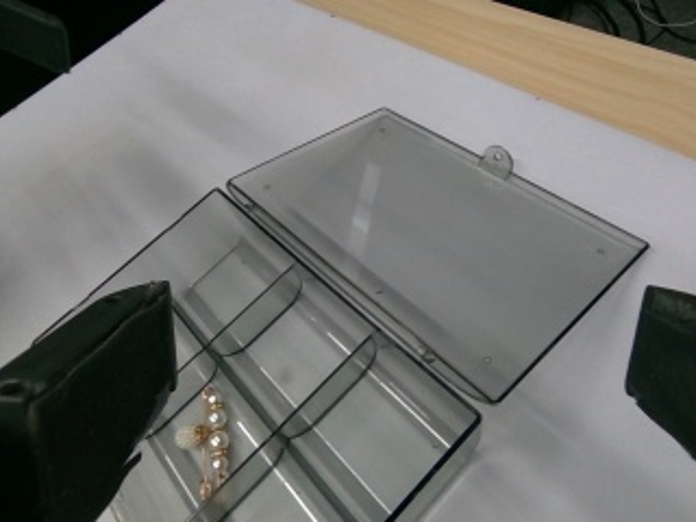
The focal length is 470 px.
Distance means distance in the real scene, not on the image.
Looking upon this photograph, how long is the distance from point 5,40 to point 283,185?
0.160 m

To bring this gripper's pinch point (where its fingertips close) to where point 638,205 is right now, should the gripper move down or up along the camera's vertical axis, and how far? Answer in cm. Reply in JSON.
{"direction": "up", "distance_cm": 3.5}

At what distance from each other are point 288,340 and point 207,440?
6.2 centimetres

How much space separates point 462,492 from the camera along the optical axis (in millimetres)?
193

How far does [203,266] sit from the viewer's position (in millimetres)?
281

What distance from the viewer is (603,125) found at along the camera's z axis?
0.889 feet

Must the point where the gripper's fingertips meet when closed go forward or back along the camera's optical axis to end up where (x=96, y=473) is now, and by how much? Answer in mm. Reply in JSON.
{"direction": "back", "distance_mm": 51}

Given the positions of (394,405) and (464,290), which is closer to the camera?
(394,405)

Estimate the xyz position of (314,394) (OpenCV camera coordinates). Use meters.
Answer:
(-0.014, 0.058, 0.204)

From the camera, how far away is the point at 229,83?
388 millimetres

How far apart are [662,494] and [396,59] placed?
11.98 inches

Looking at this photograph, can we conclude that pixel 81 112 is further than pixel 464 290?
Yes

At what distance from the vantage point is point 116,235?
0.328 metres

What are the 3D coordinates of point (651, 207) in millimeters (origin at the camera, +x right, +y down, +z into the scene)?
(154, -27, 237)

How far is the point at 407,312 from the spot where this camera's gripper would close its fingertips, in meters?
0.132

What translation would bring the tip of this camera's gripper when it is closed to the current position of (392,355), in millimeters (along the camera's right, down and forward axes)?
(12, 39, 114)

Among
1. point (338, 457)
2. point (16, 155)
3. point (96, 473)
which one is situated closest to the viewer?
point (96, 473)

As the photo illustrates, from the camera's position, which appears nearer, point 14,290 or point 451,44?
point 14,290

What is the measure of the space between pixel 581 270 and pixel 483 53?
0.689ft

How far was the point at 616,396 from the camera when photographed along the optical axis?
0.197 meters

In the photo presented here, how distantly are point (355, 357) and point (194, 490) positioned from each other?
9.9 cm

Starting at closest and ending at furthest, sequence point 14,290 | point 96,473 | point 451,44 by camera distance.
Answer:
point 96,473
point 14,290
point 451,44

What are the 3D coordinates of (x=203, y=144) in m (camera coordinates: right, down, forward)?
(-0.108, -0.087, 0.356)

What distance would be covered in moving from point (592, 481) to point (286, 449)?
0.129 metres

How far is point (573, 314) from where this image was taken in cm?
21.9

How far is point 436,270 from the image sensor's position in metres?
0.249

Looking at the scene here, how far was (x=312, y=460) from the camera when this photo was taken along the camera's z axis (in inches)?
8.37
